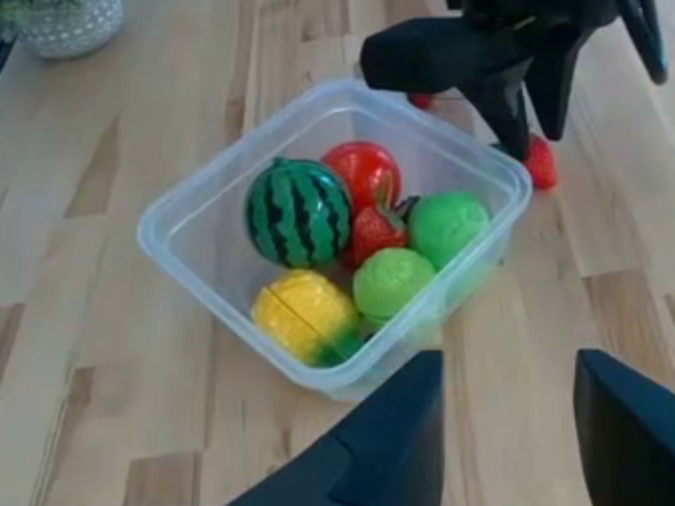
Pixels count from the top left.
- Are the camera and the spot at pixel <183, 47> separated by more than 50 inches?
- no
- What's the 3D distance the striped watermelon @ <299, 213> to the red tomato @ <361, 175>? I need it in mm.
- 46 millimetres
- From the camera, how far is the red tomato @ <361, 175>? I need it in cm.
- 39.7 centimetres
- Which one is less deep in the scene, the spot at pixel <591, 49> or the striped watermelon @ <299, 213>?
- the striped watermelon @ <299, 213>
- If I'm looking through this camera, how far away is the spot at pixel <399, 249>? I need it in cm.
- 36.9 centimetres
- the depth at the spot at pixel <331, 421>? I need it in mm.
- 367 millimetres
